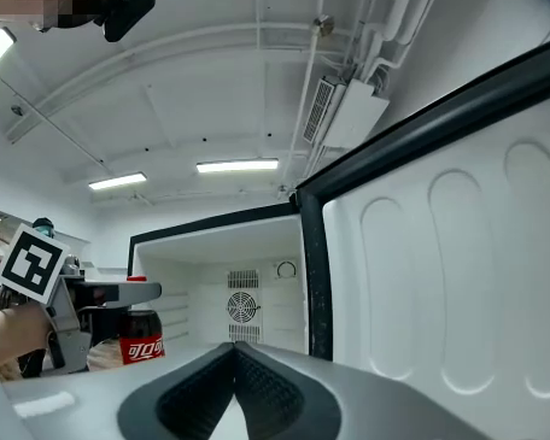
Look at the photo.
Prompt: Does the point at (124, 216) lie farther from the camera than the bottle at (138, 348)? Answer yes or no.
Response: Yes

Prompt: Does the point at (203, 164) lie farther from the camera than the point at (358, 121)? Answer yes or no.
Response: Yes

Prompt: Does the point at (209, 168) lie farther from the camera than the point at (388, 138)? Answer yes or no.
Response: Yes

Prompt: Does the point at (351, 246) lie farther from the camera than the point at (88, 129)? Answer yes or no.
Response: No

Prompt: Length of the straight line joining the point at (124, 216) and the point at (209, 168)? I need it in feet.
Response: 10.0 feet

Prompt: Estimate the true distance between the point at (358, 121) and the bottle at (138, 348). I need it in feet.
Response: 8.9 feet

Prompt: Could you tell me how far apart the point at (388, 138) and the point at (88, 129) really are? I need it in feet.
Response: 12.3 feet

